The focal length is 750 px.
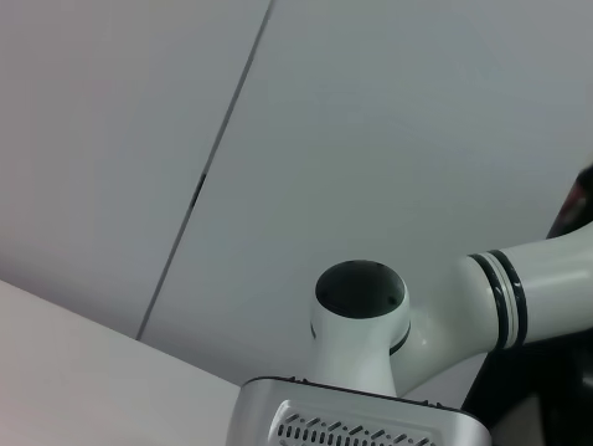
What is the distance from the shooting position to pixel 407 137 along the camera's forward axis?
84.0 centimetres

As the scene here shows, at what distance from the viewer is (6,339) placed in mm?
761

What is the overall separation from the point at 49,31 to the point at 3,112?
109mm

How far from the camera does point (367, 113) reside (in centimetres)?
84.1

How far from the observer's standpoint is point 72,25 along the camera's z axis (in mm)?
861

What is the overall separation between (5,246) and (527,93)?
62.8 cm

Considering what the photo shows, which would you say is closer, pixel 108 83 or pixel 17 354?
pixel 17 354

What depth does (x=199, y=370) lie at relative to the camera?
0.87 meters

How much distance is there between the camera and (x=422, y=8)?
0.81 metres

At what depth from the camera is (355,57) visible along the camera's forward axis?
0.83 metres

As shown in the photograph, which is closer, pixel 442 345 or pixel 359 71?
pixel 442 345

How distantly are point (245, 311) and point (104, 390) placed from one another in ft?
0.67

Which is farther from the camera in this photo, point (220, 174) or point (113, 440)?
point (220, 174)

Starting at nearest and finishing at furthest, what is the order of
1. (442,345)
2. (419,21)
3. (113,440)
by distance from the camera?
1. (442,345)
2. (113,440)
3. (419,21)

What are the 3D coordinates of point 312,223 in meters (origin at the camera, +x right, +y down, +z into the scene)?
(0.018, 0.000, 0.869)

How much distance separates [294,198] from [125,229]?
20.4cm

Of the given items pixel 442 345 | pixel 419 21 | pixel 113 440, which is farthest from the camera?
pixel 419 21

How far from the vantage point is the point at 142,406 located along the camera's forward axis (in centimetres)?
74.2

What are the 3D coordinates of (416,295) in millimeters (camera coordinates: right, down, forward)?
(138, 83, 870)

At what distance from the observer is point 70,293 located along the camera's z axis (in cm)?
91.2

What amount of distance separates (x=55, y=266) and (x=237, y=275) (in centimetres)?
22.0

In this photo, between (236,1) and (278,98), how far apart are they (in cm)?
11.5

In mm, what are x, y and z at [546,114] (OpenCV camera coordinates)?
(270, -117, 821)
